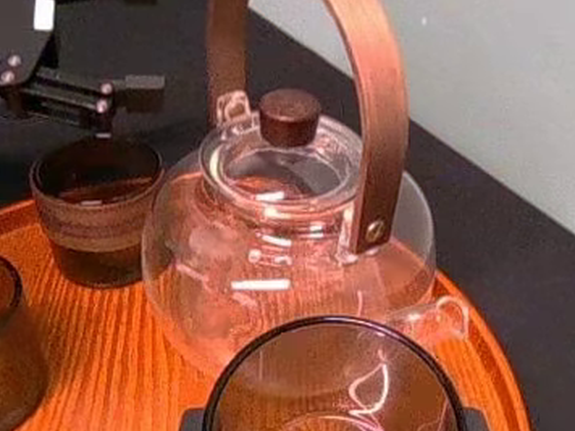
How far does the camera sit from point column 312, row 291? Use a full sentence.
The distance from the camera to point column 312, row 291 is 10.2in.
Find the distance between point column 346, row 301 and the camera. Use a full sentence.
The camera is separated from point column 346, row 301 by 10.2in.
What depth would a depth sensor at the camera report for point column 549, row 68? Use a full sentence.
Measured from the camera, point column 549, row 68 is 15.4in away.
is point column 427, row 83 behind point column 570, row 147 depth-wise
yep
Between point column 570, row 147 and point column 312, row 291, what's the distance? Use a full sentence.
The segment joining point column 570, row 147 and point column 312, row 291 has a length of 9.0in.
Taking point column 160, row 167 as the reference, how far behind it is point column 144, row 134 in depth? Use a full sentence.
Measured from the camera, point column 144, row 134 sits behind point column 160, row 167 by 6.0in.
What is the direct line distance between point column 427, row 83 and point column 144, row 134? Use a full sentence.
The segment joining point column 427, row 83 and point column 144, row 134 has a length of 8.8in.
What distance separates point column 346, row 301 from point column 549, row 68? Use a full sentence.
The estimated distance from point column 549, row 68 to point column 346, row 301 is 9.1in.
